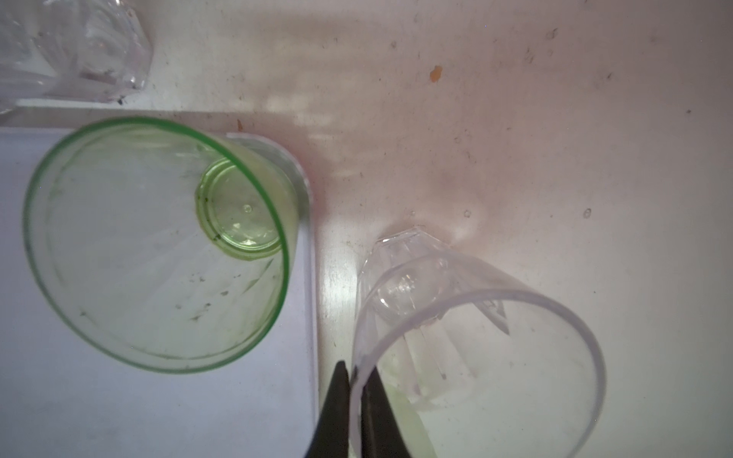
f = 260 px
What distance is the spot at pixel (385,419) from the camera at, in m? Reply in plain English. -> About 0.066 m.
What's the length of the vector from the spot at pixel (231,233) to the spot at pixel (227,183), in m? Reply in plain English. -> That's roughly 0.027 m.
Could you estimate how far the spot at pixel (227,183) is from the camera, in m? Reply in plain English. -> About 0.142 m from the camera.
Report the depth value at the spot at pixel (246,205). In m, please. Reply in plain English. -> Somewhere near 0.146 m.
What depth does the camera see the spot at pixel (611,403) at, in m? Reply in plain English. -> It's about 0.205 m away.
